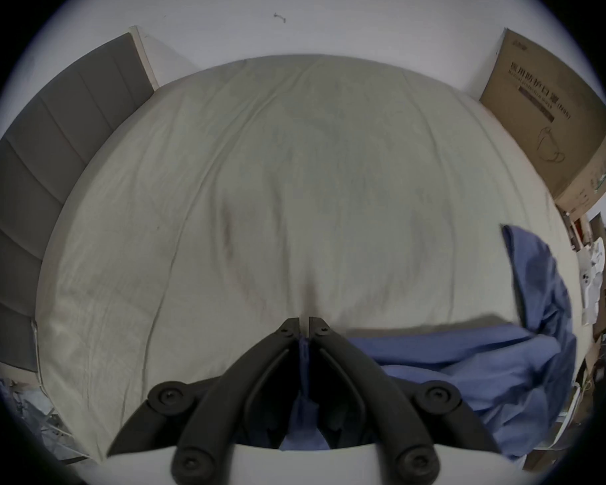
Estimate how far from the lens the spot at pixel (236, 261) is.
I'd say 146 mm.
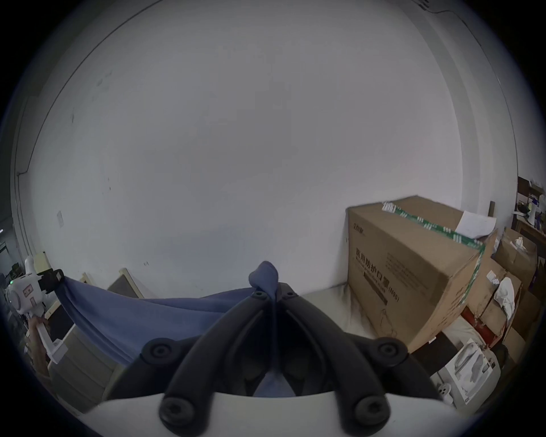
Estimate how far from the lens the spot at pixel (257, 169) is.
I'd say 699 mm.
